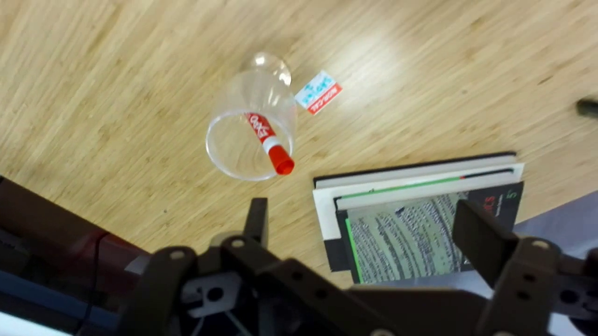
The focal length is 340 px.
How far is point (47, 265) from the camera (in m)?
1.00
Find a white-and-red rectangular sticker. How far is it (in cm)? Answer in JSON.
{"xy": [323, 89], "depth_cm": 42.8}
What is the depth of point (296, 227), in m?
0.61
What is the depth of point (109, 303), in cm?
111.8
